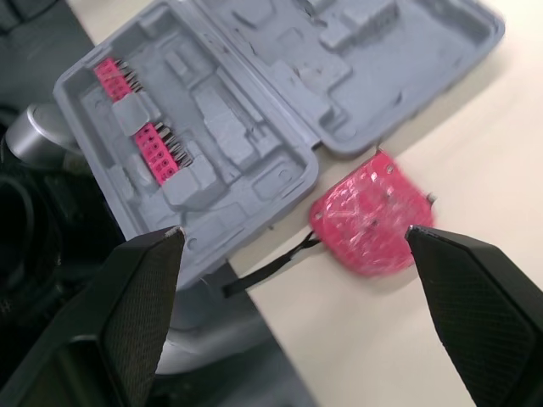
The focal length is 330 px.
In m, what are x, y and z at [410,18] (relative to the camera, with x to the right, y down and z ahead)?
(0.087, -0.117, 0.206)

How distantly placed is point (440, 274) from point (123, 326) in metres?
0.074

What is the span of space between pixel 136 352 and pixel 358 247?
13.0 centimetres

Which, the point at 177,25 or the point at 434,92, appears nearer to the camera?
the point at 434,92

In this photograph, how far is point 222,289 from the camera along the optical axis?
203 millimetres

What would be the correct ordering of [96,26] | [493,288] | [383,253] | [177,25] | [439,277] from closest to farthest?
[493,288]
[439,277]
[383,253]
[177,25]
[96,26]

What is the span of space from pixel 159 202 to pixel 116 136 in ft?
0.220

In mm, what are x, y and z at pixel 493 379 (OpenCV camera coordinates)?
(44, 34, 65)

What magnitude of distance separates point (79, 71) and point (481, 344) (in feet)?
0.991

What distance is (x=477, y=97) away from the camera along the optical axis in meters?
0.188

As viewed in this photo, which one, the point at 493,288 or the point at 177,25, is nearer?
the point at 493,288

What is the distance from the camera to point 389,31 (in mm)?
208

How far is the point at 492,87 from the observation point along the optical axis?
0.187m

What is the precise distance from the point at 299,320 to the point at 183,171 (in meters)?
0.115

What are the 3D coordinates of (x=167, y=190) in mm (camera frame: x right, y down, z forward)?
(-67, -9, 212)

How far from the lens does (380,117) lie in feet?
0.633

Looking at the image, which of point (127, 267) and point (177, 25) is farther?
point (177, 25)

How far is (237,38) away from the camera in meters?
0.233

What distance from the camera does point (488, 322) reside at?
2.58 inches

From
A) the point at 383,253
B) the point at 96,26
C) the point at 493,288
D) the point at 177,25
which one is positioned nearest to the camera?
the point at 493,288

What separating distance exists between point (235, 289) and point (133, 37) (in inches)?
8.33

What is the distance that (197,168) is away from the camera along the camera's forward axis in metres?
0.213

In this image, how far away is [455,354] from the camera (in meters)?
0.078
